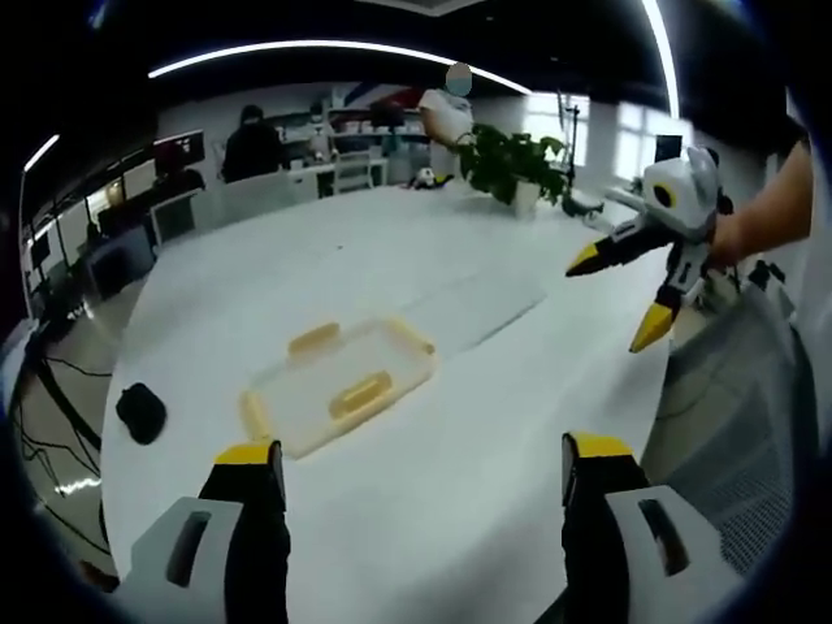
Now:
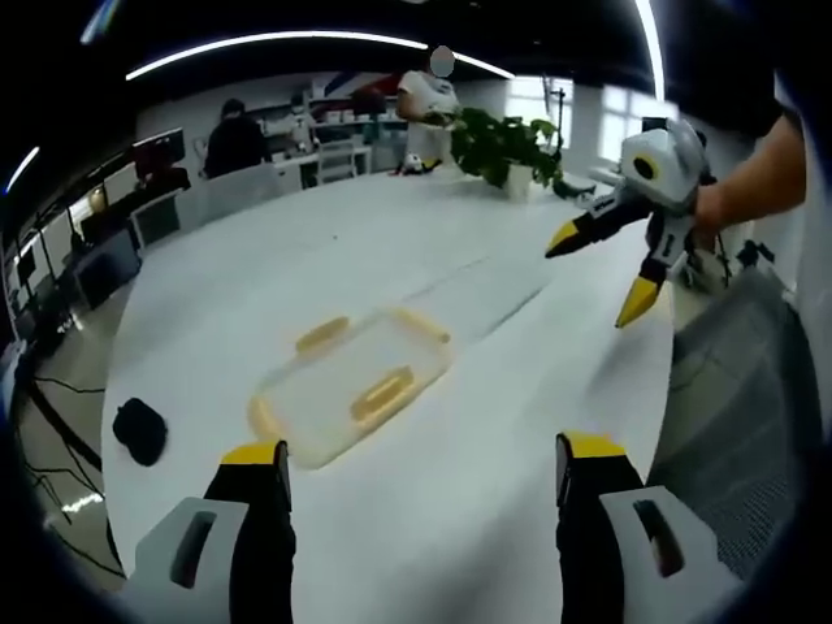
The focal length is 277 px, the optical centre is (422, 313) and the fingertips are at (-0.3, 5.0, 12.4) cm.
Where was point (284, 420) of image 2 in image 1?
[272, 415]
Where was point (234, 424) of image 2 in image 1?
[226, 413]
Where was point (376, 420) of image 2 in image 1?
[354, 419]
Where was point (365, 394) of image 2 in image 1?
[343, 394]
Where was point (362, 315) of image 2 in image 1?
[356, 322]
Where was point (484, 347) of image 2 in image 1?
[468, 358]
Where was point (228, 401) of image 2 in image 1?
[223, 393]
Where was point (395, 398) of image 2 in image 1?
[374, 400]
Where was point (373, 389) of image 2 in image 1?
[351, 390]
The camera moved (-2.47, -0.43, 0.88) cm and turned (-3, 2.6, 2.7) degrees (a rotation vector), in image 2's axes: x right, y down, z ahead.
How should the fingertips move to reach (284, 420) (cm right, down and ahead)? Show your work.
In image 1: (272, 415)
Lens distortion: too large to triangulate
Estimated depth ≈ 20.4 cm
Right of the camera ≈ -11.9 cm
Down from the camera ≈ 9.3 cm
From the fingertips = (right, down, depth) - fingertips = (-11.9, 9.3, 20.4) - (-0.3, 5.0, 12.4) = (-11.6, 4.3, 8.0) cm
Between the fingers? no
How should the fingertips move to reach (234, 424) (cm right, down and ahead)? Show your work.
In image 1: (226, 413)
Lens distortion: too large to triangulate
Estimated depth ≈ 19.3 cm
Right of the camera ≈ -17.1 cm
Down from the camera ≈ 10.1 cm
From the fingertips = (right, down, depth) - fingertips = (-17.1, 10.1, 19.3) - (-0.3, 5.0, 12.4) = (-16.8, 5.1, 6.9) cm
Between the fingers? no
